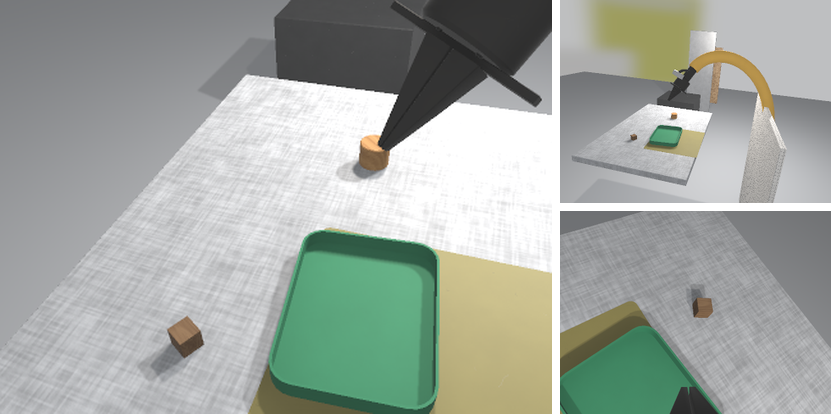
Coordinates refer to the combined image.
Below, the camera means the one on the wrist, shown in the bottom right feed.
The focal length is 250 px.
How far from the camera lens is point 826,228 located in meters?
1.92

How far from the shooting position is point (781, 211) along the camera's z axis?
1.84 metres

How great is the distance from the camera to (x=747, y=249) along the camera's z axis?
1.653 ft

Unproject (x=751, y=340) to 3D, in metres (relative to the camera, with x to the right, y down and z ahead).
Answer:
(0.091, 0.047, 0.419)

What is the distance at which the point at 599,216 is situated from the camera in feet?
4.35

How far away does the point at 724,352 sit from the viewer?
0.39 meters

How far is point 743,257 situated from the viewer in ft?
1.61

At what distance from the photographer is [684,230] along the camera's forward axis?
47.2cm

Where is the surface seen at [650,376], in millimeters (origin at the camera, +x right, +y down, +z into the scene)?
(-63, 89, 339)

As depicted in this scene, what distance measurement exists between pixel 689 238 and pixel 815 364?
1.028 feet

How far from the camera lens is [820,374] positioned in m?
0.44
